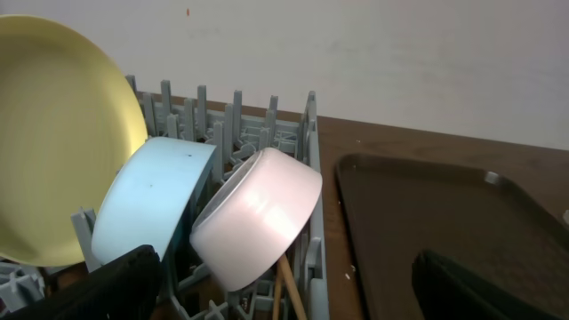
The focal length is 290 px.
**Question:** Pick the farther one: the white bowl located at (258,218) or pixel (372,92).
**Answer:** pixel (372,92)

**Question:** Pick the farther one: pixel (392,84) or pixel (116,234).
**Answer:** pixel (392,84)

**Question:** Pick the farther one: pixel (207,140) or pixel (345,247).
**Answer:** pixel (207,140)

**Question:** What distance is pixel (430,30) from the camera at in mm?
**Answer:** 524 millimeters

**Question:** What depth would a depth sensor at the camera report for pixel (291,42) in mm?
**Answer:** 544 millimeters

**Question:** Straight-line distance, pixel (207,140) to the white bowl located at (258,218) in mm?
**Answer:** 263 millimeters

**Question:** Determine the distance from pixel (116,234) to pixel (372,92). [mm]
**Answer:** 532 millimeters

